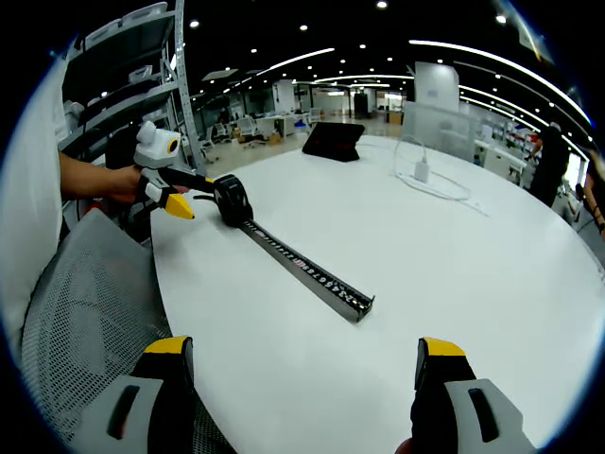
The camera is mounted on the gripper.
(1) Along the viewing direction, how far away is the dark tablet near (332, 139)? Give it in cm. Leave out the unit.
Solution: 63.0
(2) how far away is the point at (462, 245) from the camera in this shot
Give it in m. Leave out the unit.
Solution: 0.238
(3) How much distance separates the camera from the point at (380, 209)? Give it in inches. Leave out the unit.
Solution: 12.8
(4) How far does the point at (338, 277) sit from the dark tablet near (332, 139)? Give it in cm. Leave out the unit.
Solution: 56.9
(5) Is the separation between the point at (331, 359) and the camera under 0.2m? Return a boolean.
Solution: True
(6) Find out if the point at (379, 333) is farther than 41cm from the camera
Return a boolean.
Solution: False
